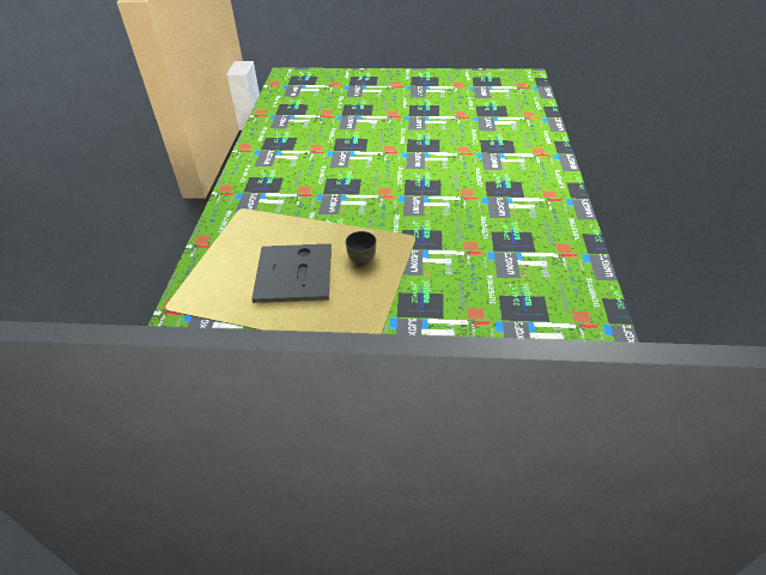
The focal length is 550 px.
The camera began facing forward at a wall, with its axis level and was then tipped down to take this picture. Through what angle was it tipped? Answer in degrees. 45
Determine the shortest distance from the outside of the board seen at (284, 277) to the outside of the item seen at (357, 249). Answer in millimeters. 33
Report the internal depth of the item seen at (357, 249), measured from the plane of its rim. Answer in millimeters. 28
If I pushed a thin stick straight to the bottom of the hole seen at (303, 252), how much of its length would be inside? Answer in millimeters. 9
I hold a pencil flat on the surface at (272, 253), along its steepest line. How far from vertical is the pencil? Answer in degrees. 90
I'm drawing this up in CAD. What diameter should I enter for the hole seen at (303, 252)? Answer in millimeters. 27
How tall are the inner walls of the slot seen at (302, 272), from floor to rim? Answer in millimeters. 7
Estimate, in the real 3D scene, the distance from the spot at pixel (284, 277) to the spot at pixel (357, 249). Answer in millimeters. 163
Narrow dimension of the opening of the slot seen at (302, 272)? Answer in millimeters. 19
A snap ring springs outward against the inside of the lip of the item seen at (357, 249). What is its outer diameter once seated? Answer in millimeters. 60
